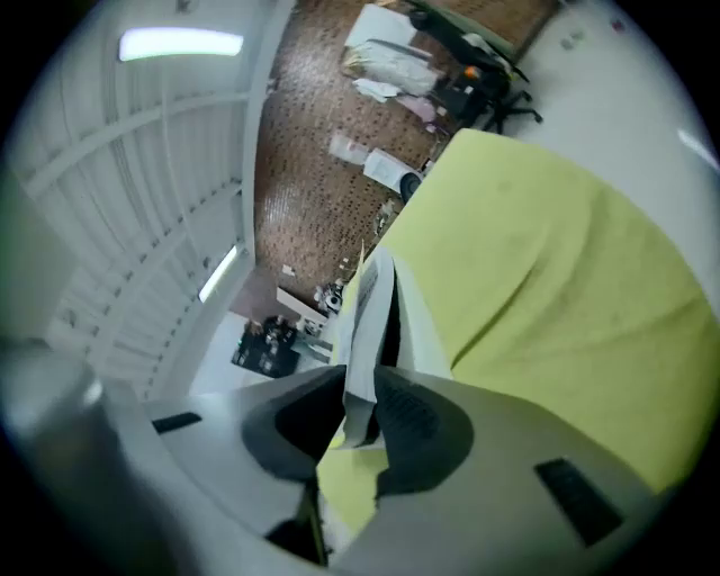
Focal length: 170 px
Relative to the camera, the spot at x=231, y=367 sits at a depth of 547.2 centimetres.
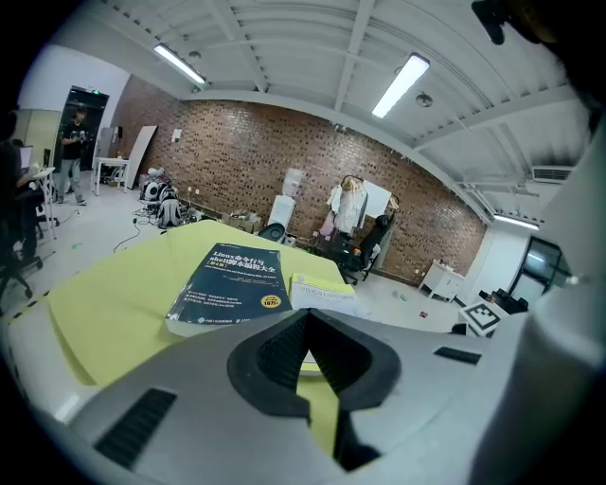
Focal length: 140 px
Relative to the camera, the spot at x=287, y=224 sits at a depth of 235.1 centimetres.
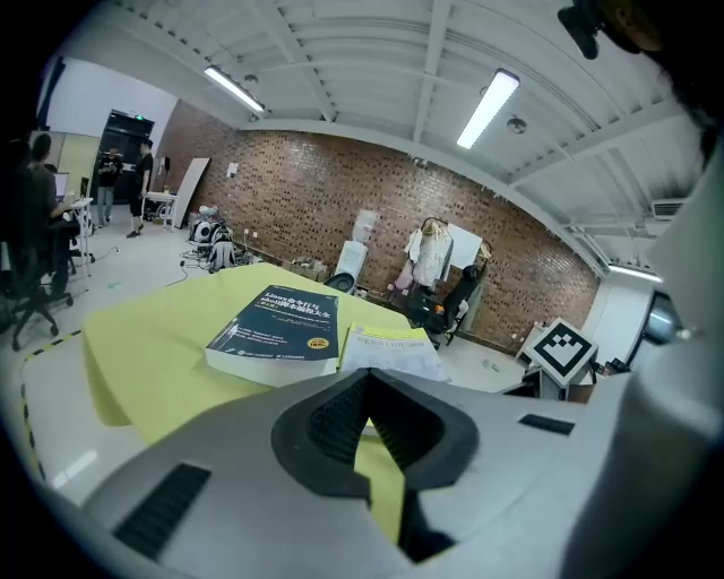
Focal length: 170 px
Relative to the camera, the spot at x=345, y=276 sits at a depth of 235.1 centimetres.
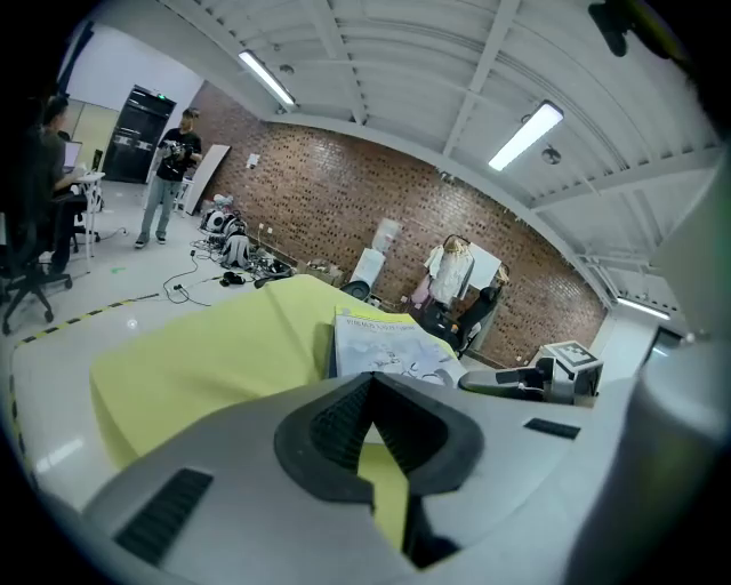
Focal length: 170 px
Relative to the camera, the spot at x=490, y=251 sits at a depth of 233.8 centimetres.
